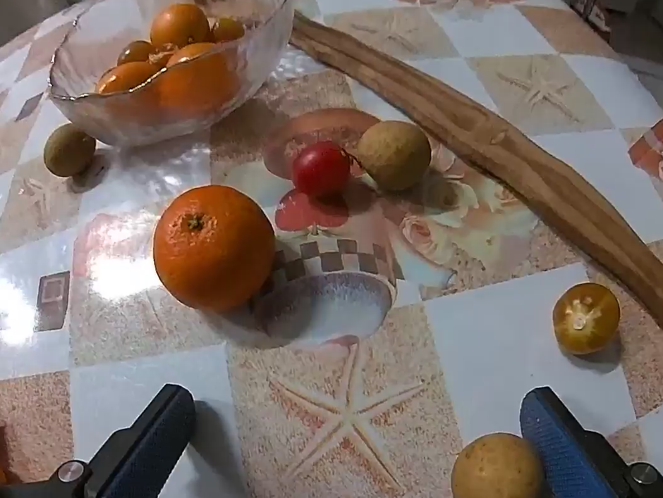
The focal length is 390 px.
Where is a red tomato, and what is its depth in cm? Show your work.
Location: (322, 165)
Opposite edges: (291, 169), (349, 169)
Size in the image = 349 - 291 = 58 px
Actual size ≈ 2.0 cm
Depth = focal length × actual size / size in the image = 390 × 2.0 / 58 = 13.4 cm
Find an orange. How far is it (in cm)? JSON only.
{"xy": [213, 248], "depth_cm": 10.1}
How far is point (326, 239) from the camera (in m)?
0.14
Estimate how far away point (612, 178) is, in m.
0.15
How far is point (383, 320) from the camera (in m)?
0.12
